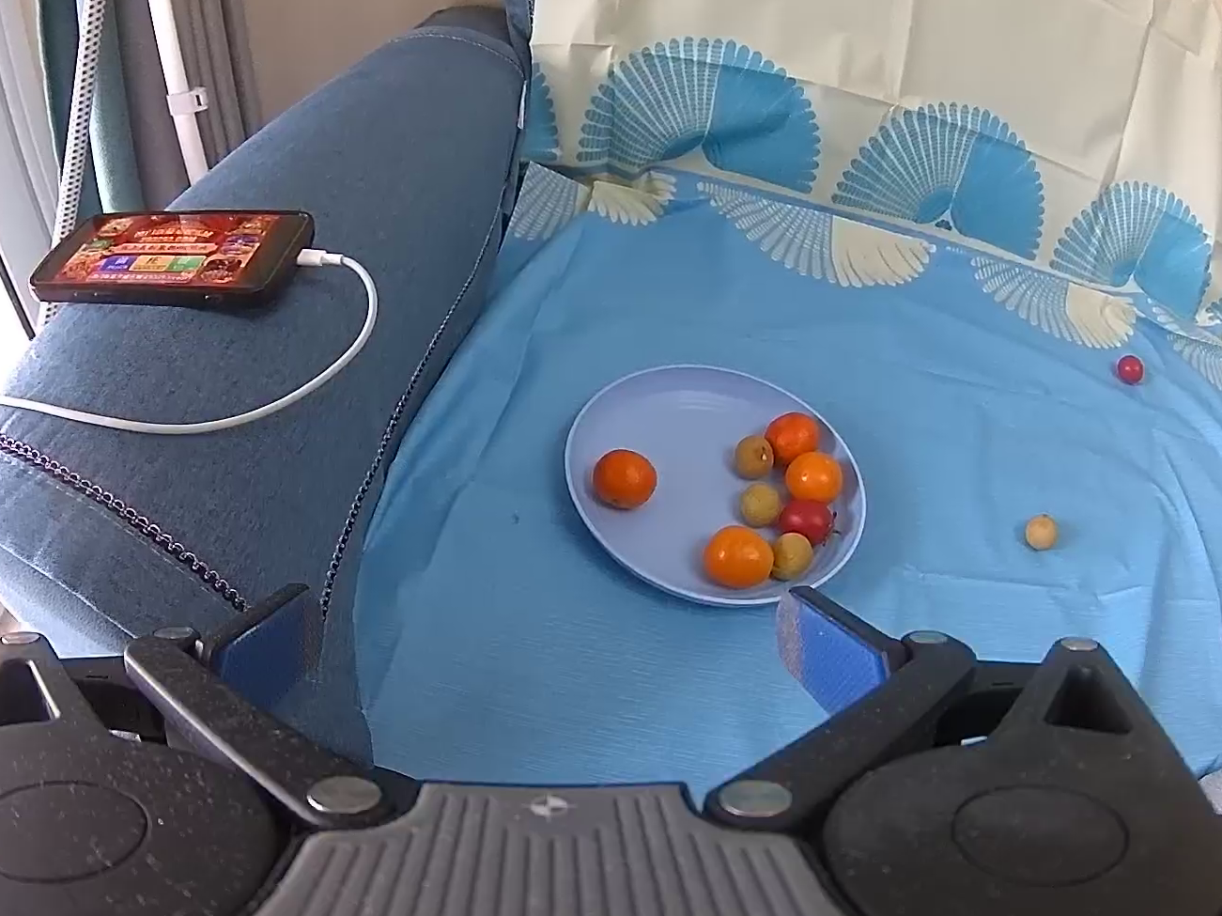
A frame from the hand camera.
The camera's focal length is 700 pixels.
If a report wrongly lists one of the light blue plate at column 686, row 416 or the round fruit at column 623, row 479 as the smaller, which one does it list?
The light blue plate
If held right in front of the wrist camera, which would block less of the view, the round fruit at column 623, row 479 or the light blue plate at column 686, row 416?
The round fruit
